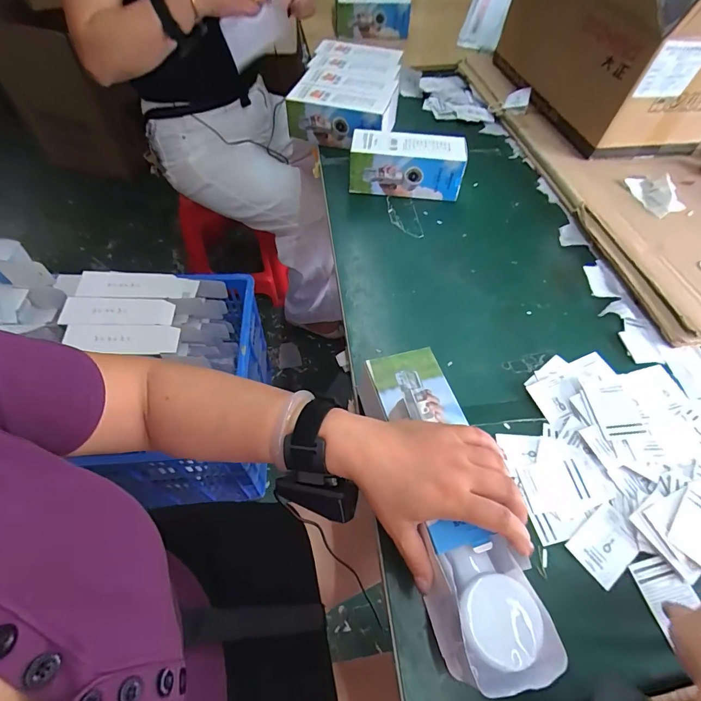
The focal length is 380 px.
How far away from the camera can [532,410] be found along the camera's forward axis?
43.1cm

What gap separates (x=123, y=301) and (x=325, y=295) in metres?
0.553

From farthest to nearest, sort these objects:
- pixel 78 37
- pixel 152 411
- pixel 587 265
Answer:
1. pixel 78 37
2. pixel 587 265
3. pixel 152 411

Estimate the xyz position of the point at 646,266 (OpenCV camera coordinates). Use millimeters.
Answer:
(416, -117, 535)

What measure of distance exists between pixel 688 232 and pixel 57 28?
1785mm

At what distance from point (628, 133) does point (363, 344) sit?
59.4 cm

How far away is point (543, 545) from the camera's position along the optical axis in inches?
13.99

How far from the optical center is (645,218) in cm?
59.1

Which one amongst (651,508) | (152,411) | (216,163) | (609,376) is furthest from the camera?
(216,163)

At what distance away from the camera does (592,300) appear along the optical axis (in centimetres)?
51.5

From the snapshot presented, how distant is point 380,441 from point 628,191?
0.633 m

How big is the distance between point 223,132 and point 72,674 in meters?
1.021

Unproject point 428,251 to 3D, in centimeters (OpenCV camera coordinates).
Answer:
(11.5, -14.7, 56.5)

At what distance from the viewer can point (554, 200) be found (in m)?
0.651

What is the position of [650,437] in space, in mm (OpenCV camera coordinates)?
(313, 91, 397)

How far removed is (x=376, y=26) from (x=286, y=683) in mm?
1436

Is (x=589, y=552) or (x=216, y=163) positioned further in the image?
(x=216, y=163)

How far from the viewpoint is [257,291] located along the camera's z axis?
4.458 feet

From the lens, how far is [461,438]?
31.6 centimetres

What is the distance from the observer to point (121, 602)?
0.202 metres

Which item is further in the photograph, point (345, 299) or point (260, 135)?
point (260, 135)

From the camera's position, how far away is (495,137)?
76.6 centimetres

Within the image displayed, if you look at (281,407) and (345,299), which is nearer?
(281,407)
